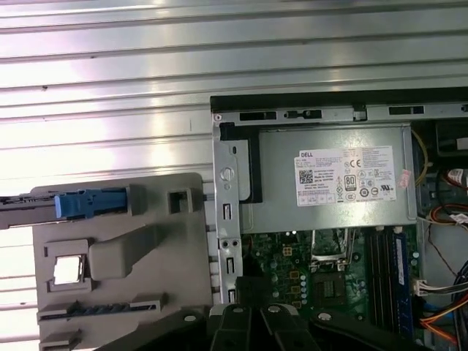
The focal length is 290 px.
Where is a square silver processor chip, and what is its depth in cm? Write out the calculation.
Location: (69, 266)
Edge pixels: (54, 271), (82, 269)
Apparent size = √((82 − 54)² + (271 − 269)²) = 28 px
Physical size ≈ 3.5 cm
Distance = focal length × physical size ÷ apparent size = 290 × 3.5 ÷ 28 = 36.2 cm
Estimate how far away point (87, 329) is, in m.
0.359
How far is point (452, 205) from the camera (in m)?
0.325
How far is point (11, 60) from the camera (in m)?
0.383
